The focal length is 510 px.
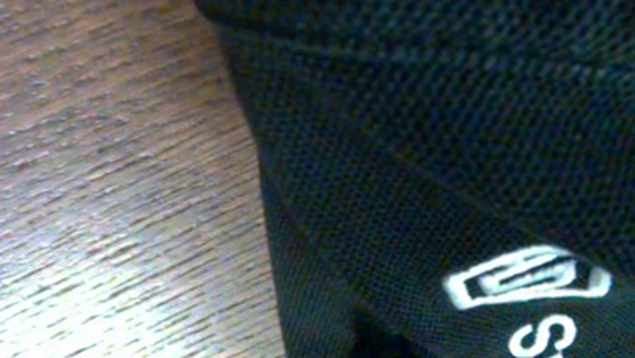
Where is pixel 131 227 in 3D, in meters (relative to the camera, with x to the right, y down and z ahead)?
(-0.030, 0.008, 0.087)

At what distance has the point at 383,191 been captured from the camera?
78mm

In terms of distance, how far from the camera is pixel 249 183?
8.6cm

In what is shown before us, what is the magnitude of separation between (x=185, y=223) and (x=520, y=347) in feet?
0.210

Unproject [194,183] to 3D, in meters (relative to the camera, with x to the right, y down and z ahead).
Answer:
(-0.019, 0.001, 0.085)

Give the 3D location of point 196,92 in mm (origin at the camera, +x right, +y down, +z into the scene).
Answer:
(-17, -13, 78)

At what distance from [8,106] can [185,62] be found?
0.080 ft

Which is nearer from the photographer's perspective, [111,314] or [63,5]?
[63,5]

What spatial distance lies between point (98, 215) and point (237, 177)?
0.022 m

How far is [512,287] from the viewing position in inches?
3.31

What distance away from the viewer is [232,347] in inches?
3.99

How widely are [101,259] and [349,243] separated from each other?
4.1cm

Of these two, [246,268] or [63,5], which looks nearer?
[63,5]

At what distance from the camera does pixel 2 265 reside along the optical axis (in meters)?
0.087

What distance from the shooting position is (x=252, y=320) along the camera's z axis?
9.9cm

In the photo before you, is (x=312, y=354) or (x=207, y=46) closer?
(x=207, y=46)

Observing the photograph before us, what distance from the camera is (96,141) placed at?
80mm

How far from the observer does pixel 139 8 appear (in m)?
0.072

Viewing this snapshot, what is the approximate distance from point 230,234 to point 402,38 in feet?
0.157

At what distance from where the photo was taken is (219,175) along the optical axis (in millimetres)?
85
